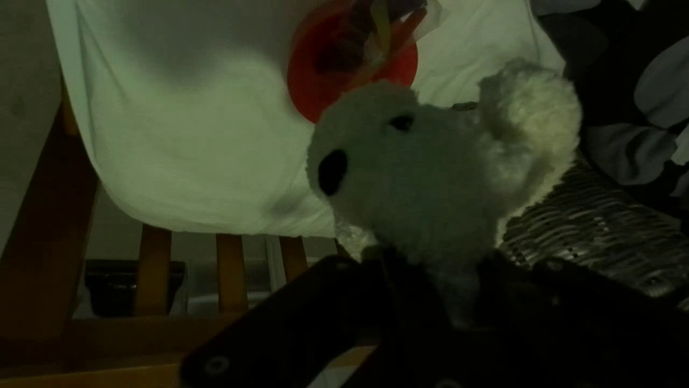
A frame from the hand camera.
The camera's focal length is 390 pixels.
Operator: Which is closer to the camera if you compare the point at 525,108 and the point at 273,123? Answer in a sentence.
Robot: The point at 525,108 sits closer.
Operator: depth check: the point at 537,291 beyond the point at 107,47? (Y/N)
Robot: N
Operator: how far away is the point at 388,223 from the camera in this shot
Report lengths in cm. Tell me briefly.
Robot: Maybe 12.8 centimeters.
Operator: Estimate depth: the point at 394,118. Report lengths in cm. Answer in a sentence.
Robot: It's roughly 14.0 centimeters from the lens.
